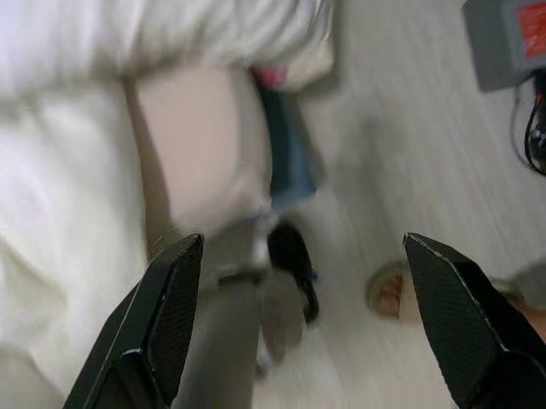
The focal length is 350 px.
- Distance (pixel column 504, row 383, the comforter near column 103, row 127) (cm): 28.2
- the comforter near column 103, row 127 camera range (cm): 26.9
- pixel column 470, row 232 camera distance (cm): 70.0
- pixel column 59, row 157 to pixel column 504, row 383 depth separation (cm): 18.7
- pixel column 454, row 20 farther than pixel column 41, row 269 by (cm): 42.2
- sensor-to-pixel column 421, row 78 distance (cm): 70.0
